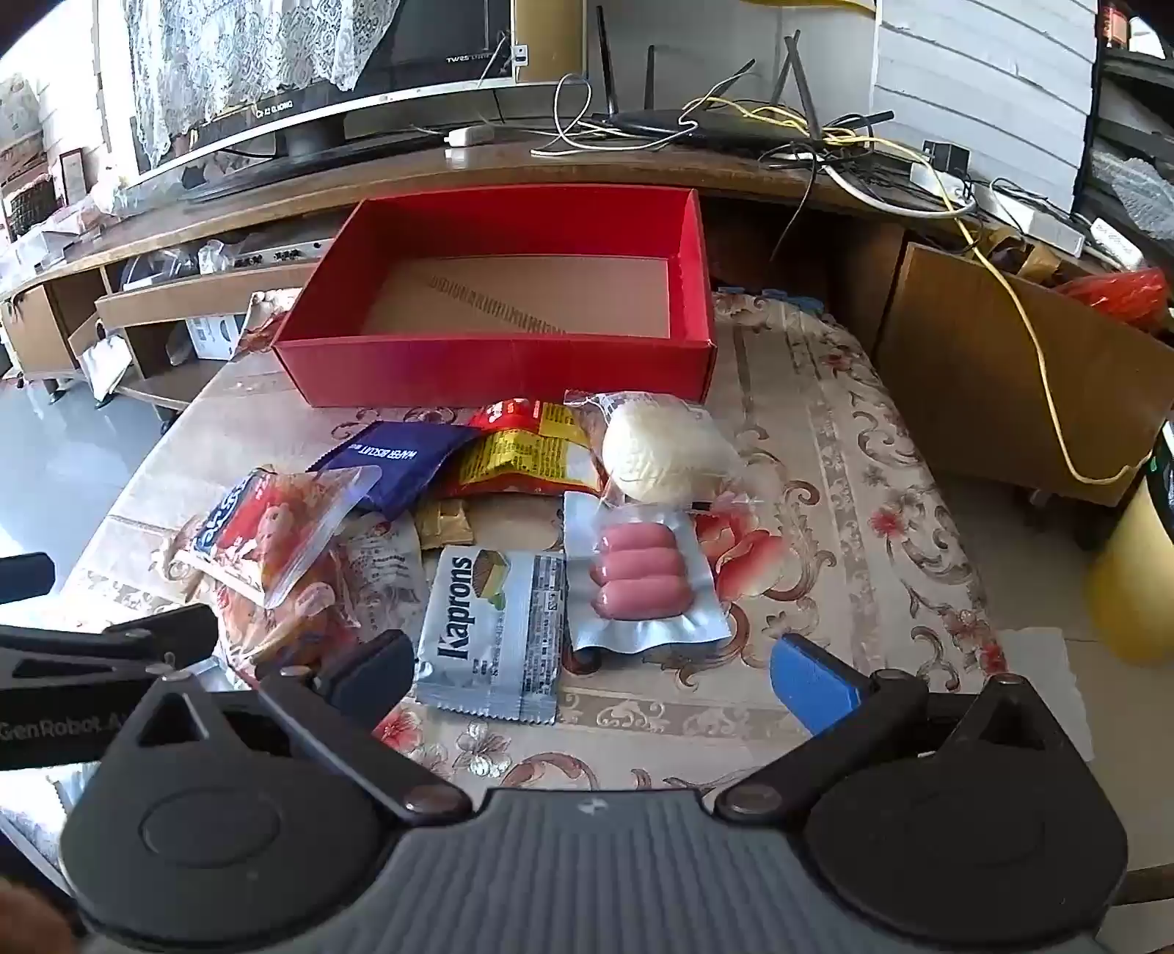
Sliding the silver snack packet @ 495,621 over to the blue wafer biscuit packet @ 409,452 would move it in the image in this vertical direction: up.
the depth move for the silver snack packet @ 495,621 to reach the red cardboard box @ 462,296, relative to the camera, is farther
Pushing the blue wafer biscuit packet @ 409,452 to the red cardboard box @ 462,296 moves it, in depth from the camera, farther
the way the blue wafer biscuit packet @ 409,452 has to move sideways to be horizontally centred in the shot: right.
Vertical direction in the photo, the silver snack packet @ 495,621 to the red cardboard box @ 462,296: up.
